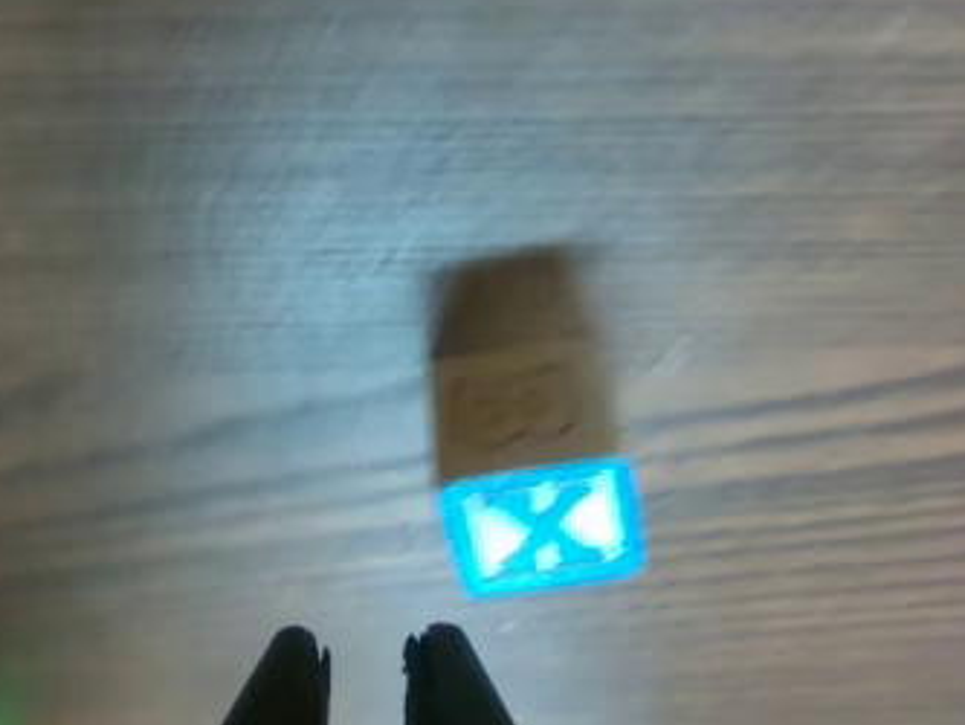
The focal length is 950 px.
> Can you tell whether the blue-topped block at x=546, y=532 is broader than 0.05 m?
No.
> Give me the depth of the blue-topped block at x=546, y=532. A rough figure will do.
14 cm.
